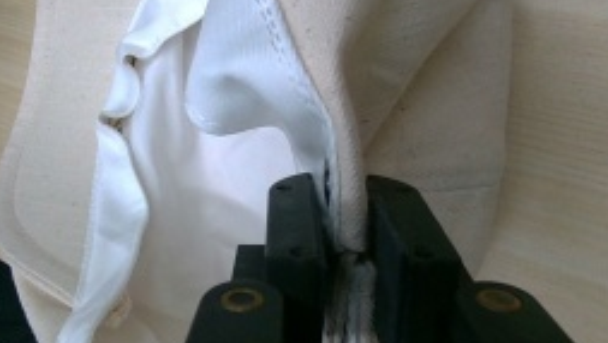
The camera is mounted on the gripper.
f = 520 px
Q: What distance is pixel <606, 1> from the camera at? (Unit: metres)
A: 0.169
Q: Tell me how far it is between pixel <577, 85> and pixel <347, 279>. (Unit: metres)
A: 0.127
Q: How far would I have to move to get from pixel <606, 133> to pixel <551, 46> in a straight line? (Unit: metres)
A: 0.034
